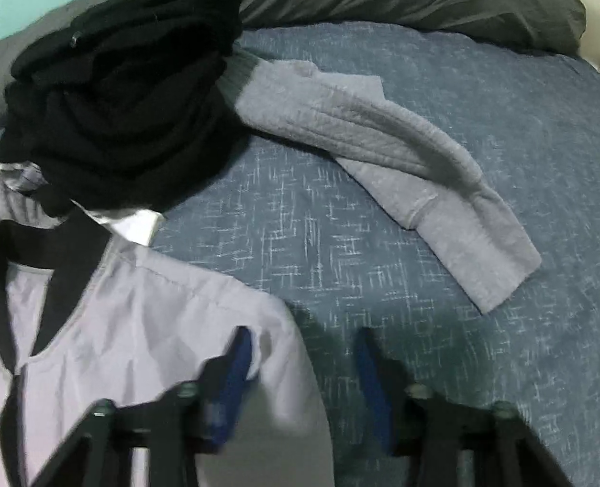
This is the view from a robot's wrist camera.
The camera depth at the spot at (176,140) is 17.9cm.
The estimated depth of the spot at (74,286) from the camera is 13.9cm.
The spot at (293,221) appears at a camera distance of 18.6cm.
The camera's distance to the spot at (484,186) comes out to 15.7cm.
